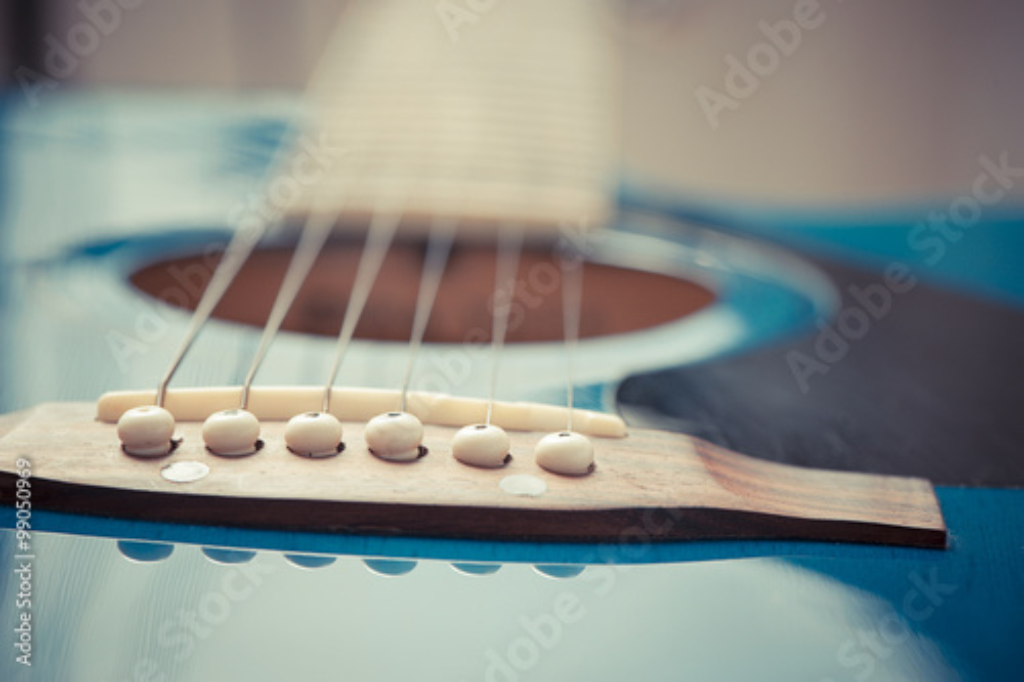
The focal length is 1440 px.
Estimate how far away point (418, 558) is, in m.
0.154
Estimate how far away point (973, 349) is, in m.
0.230
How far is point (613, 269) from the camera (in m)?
0.284
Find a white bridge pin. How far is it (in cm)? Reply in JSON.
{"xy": [566, 453], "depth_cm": 16.2}
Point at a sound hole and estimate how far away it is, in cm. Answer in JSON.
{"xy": [451, 306], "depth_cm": 30.5}
